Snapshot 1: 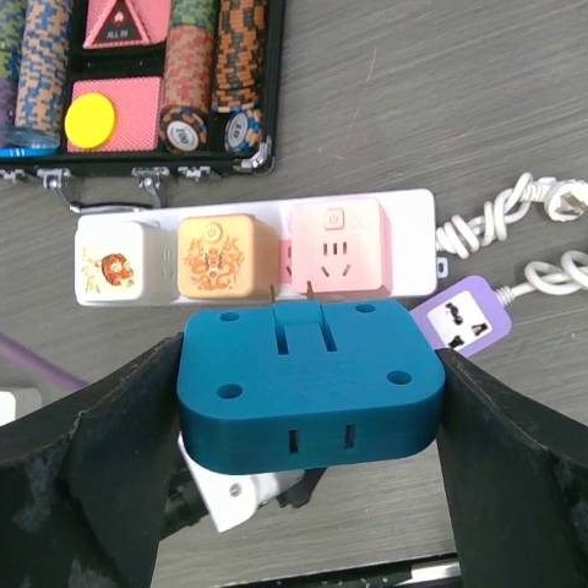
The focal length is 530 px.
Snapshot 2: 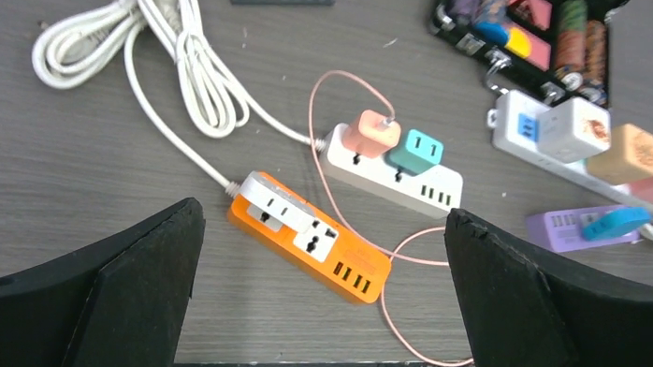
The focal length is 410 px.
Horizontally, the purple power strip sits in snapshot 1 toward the right.
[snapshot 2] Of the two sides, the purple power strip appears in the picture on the right.
